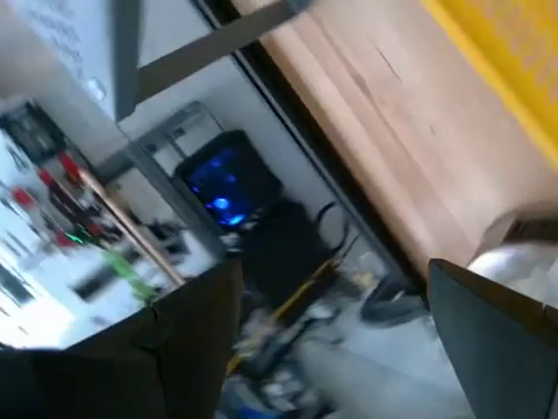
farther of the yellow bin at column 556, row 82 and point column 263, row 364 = point column 263, row 364
